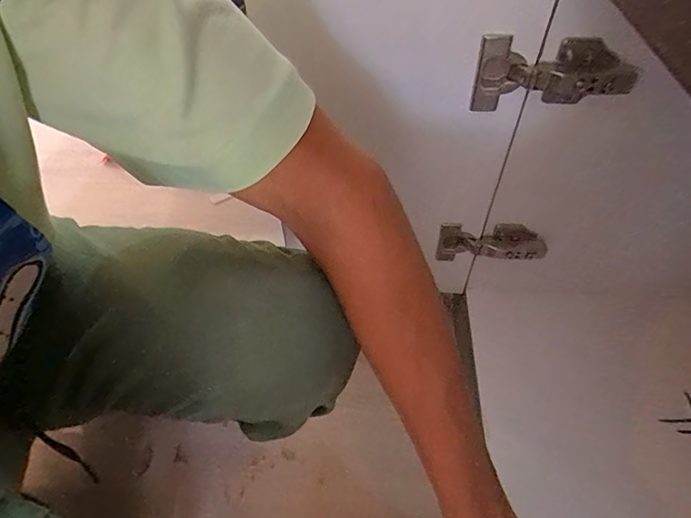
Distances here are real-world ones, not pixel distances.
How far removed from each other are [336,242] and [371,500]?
389 millimetres

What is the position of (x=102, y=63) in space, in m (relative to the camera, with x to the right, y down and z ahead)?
(-0.101, -0.081, 0.183)

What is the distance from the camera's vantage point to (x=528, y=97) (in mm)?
377

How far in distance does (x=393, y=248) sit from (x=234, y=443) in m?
0.411

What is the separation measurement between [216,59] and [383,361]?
0.184 metres

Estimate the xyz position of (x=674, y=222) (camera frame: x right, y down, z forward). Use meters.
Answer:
(0.371, -0.041, 0.495)

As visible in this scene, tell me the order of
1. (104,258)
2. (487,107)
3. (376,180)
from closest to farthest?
1. (376,180)
2. (104,258)
3. (487,107)

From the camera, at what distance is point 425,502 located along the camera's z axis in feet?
1.639

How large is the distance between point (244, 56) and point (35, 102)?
0.344ft

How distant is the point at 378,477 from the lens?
1.706 feet

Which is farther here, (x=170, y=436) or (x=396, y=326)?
(x=170, y=436)

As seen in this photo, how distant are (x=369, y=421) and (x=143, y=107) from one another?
0.477 metres

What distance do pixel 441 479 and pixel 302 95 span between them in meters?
0.243

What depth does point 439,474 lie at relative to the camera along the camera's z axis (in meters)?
0.273

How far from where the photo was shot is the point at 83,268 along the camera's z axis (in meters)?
0.291

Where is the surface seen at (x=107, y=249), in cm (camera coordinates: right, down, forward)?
(-16.4, -0.7, 30.2)

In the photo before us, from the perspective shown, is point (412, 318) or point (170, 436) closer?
point (412, 318)

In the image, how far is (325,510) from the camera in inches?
19.53

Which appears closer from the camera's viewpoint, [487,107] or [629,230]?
[487,107]

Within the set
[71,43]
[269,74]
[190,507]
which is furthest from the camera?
[190,507]

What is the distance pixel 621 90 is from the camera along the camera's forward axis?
35.8cm

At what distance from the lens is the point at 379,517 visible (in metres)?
0.493

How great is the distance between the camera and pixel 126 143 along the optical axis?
0.210m
